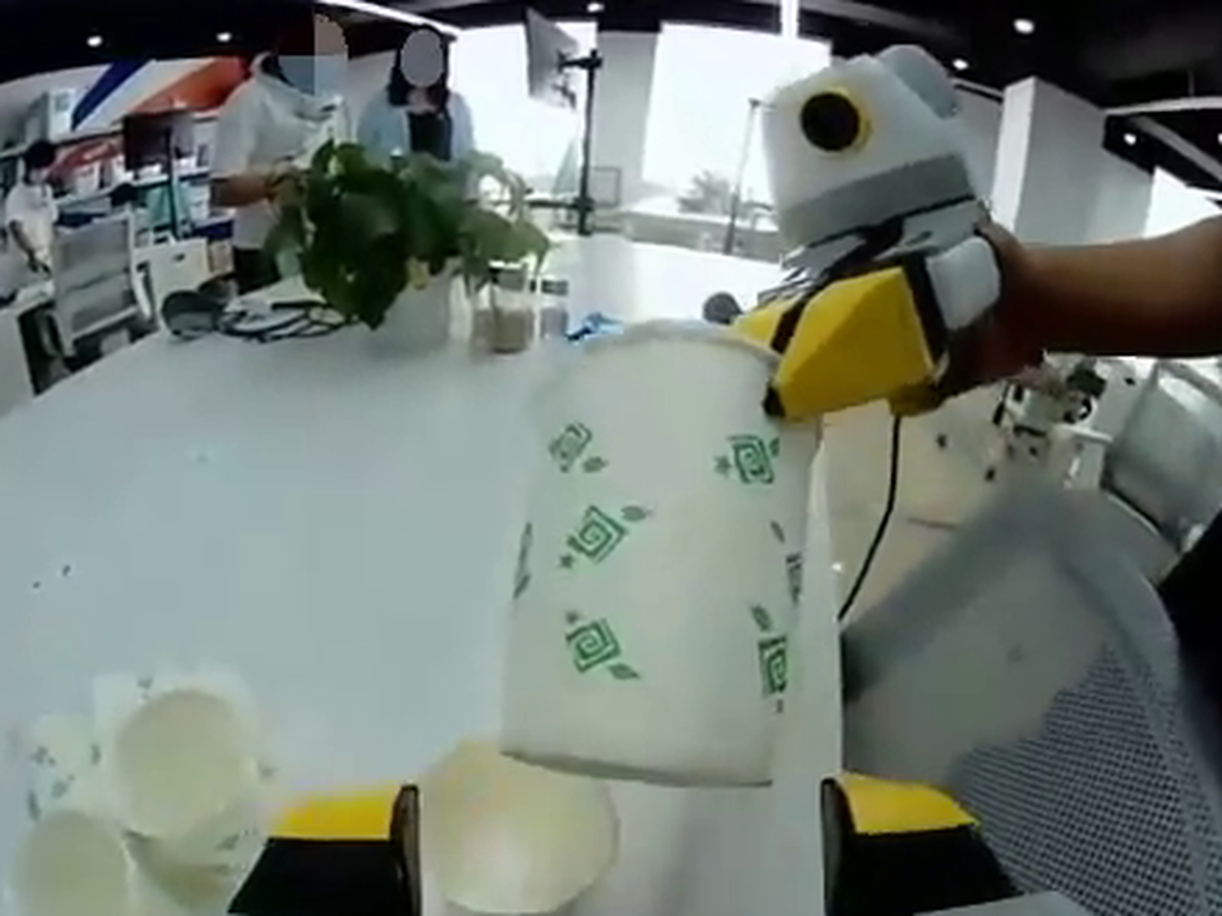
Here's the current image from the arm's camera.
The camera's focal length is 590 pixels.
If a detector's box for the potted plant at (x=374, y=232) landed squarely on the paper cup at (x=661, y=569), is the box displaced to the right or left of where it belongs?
Right
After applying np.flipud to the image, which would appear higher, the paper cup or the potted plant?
The paper cup
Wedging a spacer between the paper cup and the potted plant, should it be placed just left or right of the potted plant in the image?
Right
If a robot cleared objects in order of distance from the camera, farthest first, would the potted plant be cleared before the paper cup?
Yes
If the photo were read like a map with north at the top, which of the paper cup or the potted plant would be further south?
The paper cup
